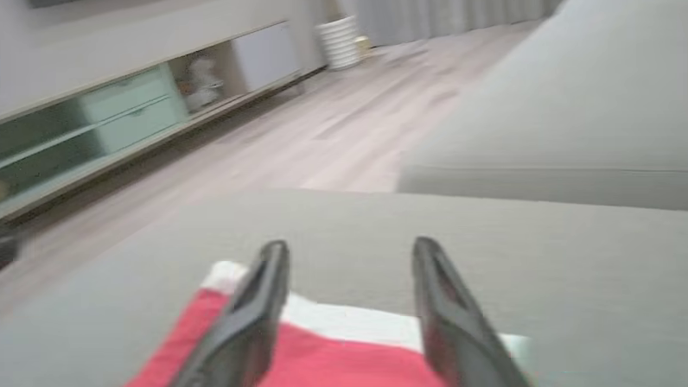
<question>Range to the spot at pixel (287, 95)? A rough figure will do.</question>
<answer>318 cm or so.</answer>
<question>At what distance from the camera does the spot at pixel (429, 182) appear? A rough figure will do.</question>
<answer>About 56 cm from the camera.</answer>
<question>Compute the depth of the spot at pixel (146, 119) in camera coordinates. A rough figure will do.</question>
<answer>Depth: 216 cm.</answer>
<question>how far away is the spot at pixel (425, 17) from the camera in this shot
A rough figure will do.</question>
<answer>381 cm.</answer>
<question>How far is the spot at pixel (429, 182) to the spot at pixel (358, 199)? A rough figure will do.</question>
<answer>It comes to 15 cm.</answer>
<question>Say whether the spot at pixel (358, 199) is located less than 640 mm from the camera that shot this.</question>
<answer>Yes.</answer>
